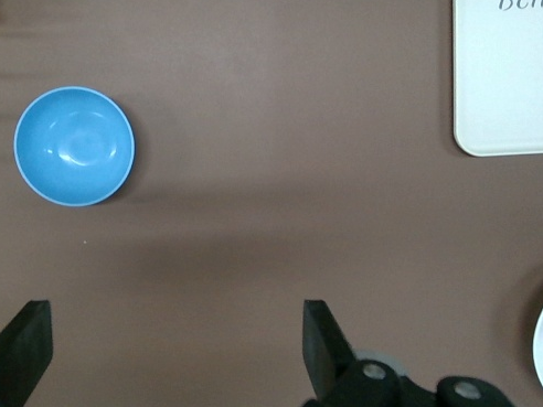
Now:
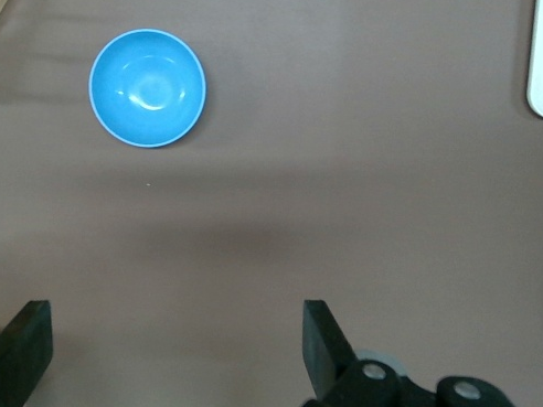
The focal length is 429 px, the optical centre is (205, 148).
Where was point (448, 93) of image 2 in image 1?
[379, 135]
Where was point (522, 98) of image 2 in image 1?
[449, 137]
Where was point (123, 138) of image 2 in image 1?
[52, 198]
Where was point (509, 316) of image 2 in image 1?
[457, 353]
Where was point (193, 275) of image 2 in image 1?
[137, 334]
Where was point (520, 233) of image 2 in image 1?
[460, 269]
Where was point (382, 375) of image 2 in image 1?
on the gripper
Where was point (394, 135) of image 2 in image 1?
[330, 178]
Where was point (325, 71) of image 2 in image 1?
[257, 118]
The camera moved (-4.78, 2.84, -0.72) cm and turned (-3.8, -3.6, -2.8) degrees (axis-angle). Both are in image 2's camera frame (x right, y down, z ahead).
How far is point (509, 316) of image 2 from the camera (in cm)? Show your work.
Same point in image 1: (457, 353)
Lens distortion: small
Without the rotation = (457, 353) rotated by (3.8, 3.6, 2.8) degrees = (476, 339)
Shift in x = 476 - 509 = -33 px
Pixels from centre = 476 - 205 = 271 px
Depth = (focal length * move right - pixels from centre * move ahead) / shift = (429 * (-4.78) - 271 * (-0.72)) / (-33) = (-2050.62 - (-195.12)) / (-33) = -1855.5 / (-33) = 56.2 cm
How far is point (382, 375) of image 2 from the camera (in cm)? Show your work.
Same point in image 1: it moves with the camera, so can't triangulate
Estimated depth ~ 10.1 cm
